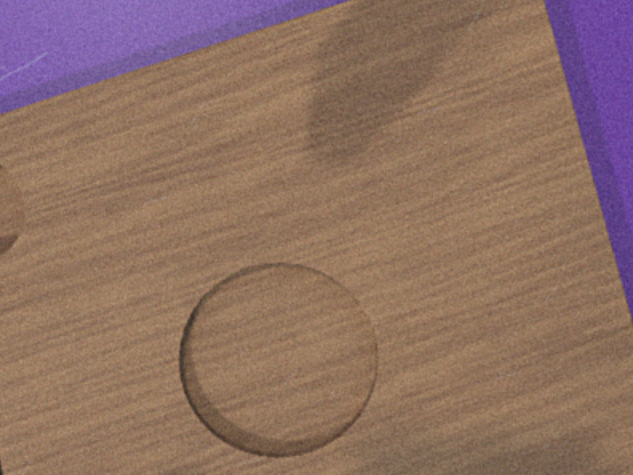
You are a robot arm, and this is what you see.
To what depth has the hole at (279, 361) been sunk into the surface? 0.4cm
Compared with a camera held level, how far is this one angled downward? 86 degrees
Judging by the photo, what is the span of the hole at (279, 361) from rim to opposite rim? 5.3cm
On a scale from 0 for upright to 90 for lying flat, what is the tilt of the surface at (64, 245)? 90 degrees
